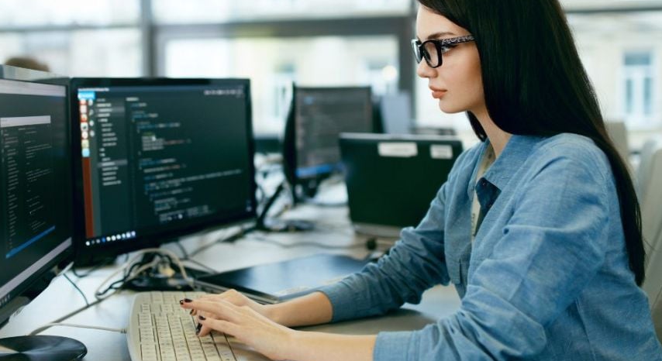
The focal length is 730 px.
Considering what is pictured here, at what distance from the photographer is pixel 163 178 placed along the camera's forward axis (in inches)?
59.9

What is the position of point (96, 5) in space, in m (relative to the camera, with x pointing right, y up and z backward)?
(-1.57, 1.18, -4.79)

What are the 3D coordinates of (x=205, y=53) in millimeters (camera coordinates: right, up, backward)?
(-830, 835, -4745)

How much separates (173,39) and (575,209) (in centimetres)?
416

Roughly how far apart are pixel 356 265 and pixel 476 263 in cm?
61

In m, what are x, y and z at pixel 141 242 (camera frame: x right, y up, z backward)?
(-0.39, -0.13, -1.47)

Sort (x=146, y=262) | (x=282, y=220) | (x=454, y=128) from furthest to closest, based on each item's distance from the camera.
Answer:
(x=454, y=128) → (x=282, y=220) → (x=146, y=262)

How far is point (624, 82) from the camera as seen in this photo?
4.29m

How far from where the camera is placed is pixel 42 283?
3.53 feet

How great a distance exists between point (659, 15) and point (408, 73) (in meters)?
1.44

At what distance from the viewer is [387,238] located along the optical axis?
209 centimetres

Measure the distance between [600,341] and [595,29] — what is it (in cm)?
363

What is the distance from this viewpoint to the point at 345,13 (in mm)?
4534

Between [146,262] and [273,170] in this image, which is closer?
[146,262]

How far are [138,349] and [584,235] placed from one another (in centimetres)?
61

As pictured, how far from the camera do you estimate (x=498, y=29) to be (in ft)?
3.44

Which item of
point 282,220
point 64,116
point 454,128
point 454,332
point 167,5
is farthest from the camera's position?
point 167,5

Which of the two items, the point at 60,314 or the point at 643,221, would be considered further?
the point at 643,221

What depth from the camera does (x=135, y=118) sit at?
4.71 ft

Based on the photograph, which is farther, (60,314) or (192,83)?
(192,83)

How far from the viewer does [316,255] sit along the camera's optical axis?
1770 millimetres

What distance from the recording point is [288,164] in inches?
95.9

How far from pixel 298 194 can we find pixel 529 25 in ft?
6.27
